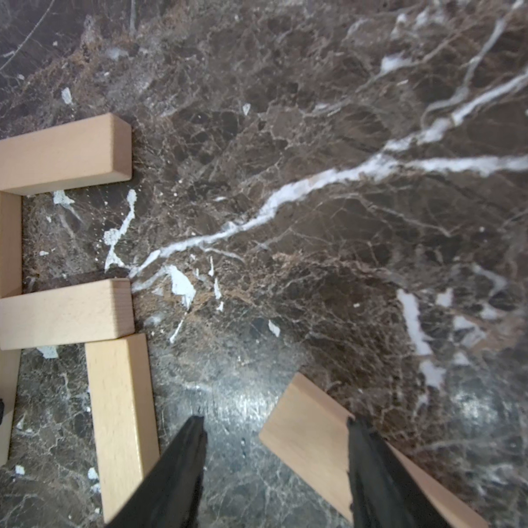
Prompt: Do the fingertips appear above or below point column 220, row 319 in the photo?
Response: In the photo, the fingertips are below point column 220, row 319.

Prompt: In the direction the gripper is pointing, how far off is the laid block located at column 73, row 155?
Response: It's 10.4 cm.

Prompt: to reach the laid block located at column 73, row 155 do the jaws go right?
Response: No

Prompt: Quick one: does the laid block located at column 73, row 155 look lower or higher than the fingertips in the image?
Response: The laid block located at column 73, row 155 is higher in the image.

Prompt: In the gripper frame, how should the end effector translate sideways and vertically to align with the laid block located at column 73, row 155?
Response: It's 11.0 cm to the left and 6.6 cm up.

